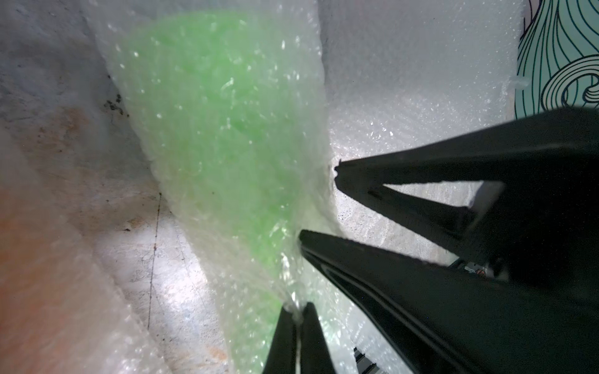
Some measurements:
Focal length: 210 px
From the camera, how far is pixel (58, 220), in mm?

Around 117 millimetres.

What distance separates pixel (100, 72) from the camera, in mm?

Around 119 millimetres.

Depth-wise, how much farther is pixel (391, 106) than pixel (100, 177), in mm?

Around 115 millimetres.

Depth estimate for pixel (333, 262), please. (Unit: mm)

Around 81 millimetres.

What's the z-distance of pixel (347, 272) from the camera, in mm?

Around 76 millimetres.

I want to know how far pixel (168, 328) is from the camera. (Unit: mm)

Around 152 millimetres.

